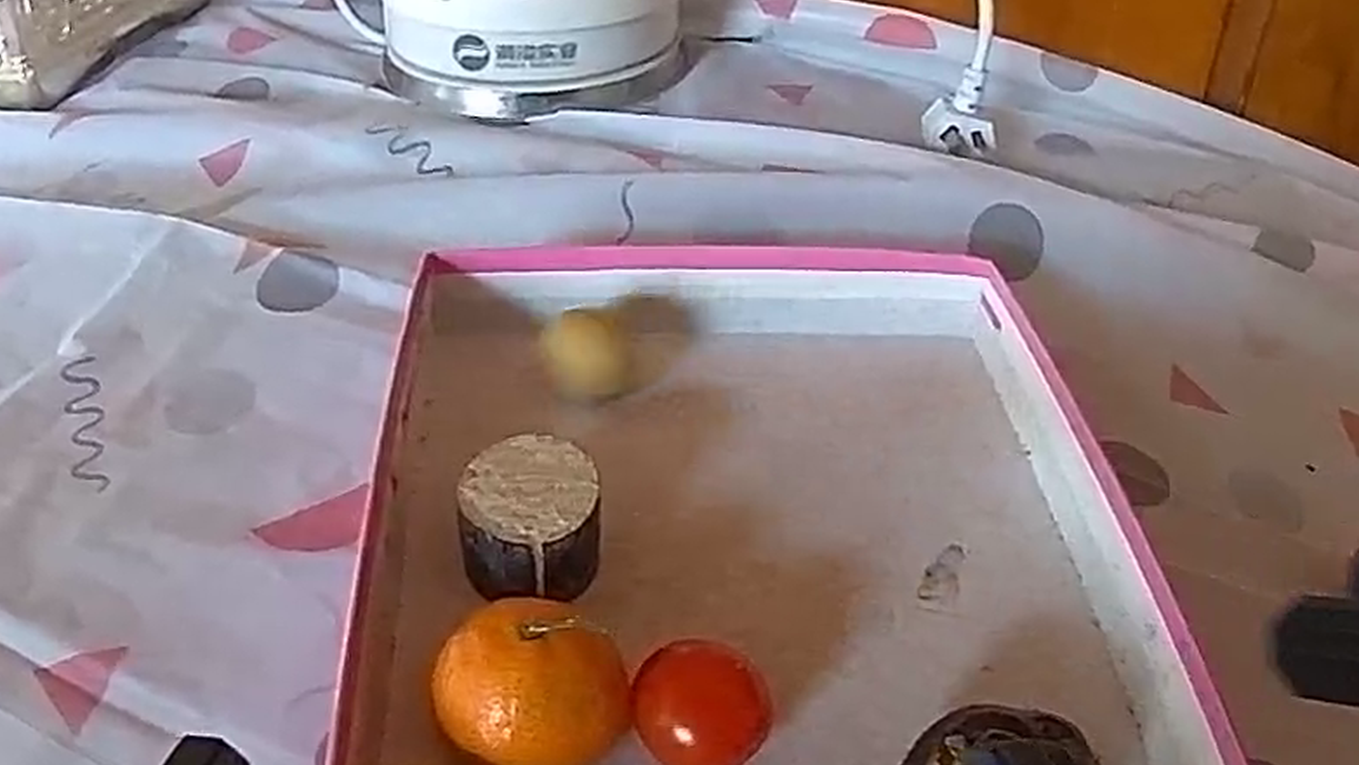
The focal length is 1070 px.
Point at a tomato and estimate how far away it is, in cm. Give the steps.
Location: (704, 717)
Edge pixels: (649, 657), (749, 757)
Span in pixels = √((749 − 649)² + (757 − 657)²) = 141 px
Actual span ≈ 3.0 cm
Depth = focal length × actual span / span in pixels = 1070 × 3.0 / 141 = 22.8 cm
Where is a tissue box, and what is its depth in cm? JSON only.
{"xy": [19, 2], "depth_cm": 46.3}
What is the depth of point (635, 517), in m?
0.28
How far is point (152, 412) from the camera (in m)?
0.32
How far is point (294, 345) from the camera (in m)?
0.34
